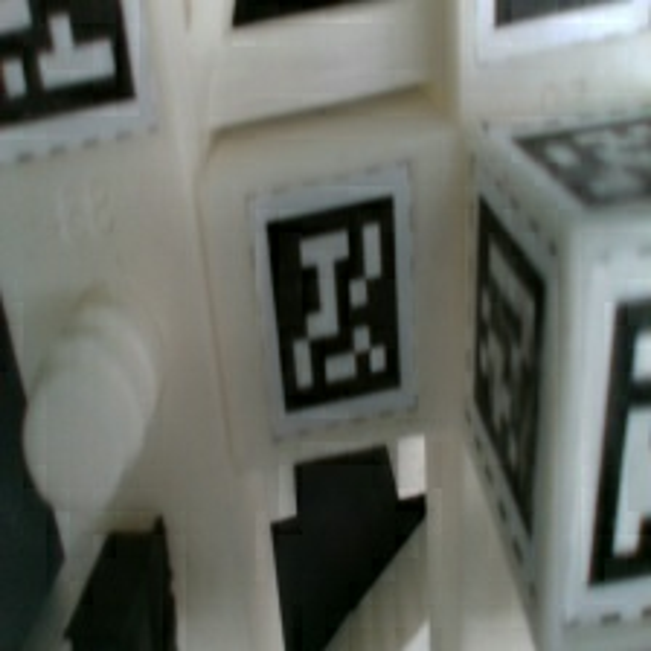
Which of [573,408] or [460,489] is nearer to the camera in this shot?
[573,408]

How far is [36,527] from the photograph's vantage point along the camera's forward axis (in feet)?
0.649

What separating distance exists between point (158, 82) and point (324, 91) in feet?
0.079

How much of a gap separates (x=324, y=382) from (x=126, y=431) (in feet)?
0.099

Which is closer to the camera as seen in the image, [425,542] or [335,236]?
[335,236]

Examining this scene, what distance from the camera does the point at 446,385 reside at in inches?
3.03

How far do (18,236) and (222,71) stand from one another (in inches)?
1.29

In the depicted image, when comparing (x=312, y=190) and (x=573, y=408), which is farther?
(x=312, y=190)

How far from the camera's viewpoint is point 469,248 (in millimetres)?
70

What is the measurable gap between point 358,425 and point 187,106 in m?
0.039

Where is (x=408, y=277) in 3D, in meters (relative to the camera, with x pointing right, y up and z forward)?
(0.012, 0.004, 0.073)

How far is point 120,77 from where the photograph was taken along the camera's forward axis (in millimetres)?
63

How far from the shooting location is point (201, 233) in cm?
6.9

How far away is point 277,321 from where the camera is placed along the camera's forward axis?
0.073 metres

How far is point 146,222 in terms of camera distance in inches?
2.67

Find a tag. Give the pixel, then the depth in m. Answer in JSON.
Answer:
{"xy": [344, 300], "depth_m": 0.073}

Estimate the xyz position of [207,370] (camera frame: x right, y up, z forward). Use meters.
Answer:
(-0.020, -0.005, 0.074)

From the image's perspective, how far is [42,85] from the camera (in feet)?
0.206
